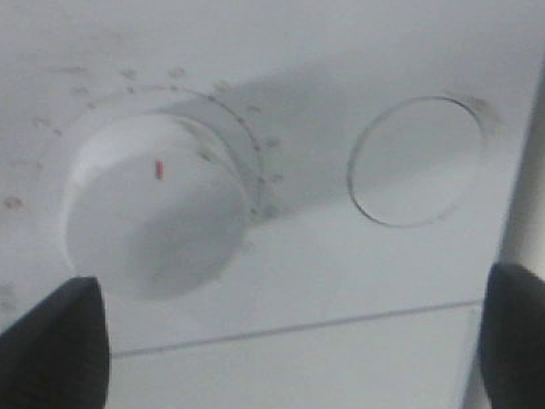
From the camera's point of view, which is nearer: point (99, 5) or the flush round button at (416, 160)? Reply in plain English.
The nearer one is point (99, 5).
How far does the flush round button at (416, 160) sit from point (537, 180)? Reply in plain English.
Roughly 4.7 cm in a straight line.
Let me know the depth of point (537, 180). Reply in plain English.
Depth: 18.2 cm.
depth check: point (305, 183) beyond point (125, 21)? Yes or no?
Yes.
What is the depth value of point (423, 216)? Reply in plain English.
It's roughly 16.5 cm from the lens.
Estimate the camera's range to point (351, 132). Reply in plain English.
Somewhere near 14.8 cm.
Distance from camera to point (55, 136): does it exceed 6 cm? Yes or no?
Yes.
